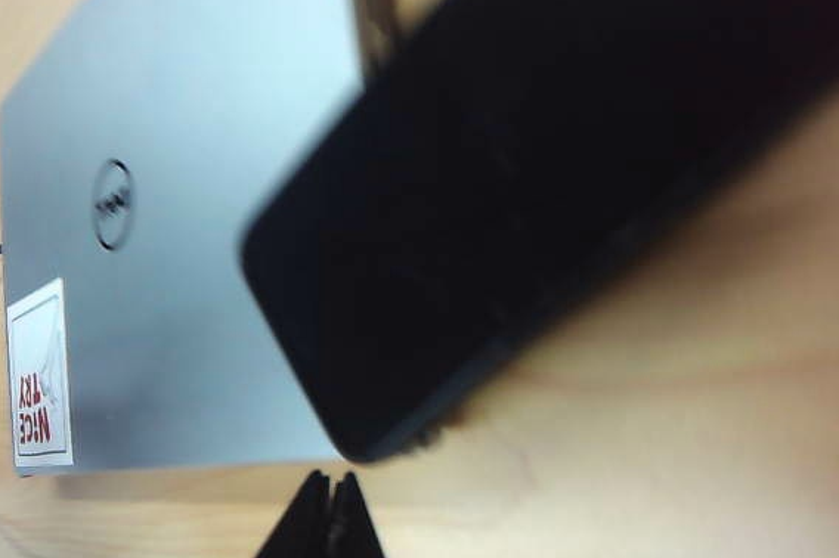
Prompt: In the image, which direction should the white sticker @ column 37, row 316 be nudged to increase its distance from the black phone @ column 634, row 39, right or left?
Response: left

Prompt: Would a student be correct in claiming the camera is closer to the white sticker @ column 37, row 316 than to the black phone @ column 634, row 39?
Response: no

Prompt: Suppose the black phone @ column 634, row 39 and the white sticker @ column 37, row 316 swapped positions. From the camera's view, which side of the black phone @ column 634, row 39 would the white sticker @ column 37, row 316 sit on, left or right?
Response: right

